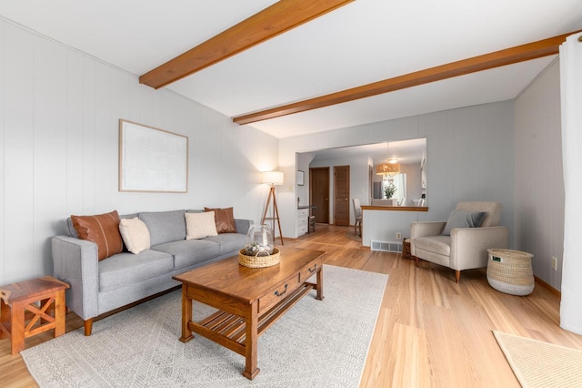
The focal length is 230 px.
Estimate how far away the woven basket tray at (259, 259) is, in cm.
177.6
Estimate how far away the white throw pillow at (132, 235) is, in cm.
223.6
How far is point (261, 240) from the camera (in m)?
1.882
